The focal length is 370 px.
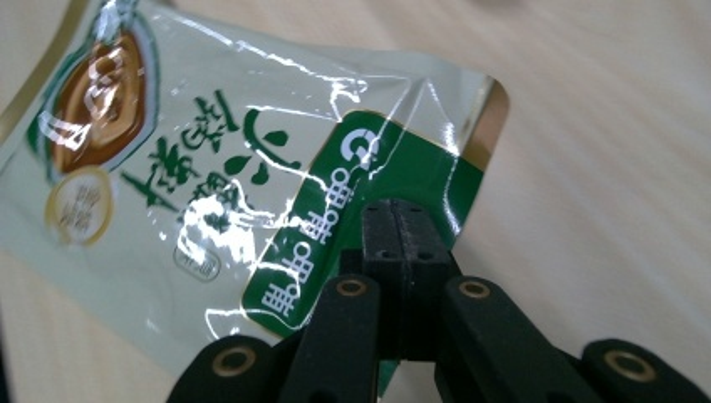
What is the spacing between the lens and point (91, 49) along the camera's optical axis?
15.7 cm

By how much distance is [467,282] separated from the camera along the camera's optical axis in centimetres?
7.1

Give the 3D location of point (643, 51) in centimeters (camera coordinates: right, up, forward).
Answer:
(9.3, 4.8, 11.7)

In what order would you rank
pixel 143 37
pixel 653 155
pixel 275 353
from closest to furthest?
1. pixel 275 353
2. pixel 653 155
3. pixel 143 37

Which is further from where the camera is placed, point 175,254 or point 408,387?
point 175,254

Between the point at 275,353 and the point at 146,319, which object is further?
the point at 146,319

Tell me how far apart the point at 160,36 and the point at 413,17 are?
0.341 ft

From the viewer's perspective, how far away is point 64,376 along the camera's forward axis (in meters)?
0.12

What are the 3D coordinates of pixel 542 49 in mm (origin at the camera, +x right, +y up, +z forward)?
(64, 51, 123)

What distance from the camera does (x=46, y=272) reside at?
0.431 feet

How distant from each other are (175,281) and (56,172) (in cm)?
7.4

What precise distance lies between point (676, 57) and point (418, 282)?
4.53 inches

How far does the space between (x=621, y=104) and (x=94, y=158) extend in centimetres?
18.7

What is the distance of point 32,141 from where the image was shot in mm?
150

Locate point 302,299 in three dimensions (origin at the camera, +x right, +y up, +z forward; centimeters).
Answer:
(-1.3, -2.5, 9.2)

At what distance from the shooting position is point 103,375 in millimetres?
116

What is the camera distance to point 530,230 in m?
0.11

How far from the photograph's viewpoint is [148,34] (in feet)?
0.50

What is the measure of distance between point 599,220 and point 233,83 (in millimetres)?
122

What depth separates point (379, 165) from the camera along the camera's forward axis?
0.10m

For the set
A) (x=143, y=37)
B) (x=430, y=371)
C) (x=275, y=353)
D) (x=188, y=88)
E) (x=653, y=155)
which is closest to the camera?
(x=275, y=353)

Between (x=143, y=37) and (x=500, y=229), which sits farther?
(x=143, y=37)

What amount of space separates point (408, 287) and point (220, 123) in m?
0.08
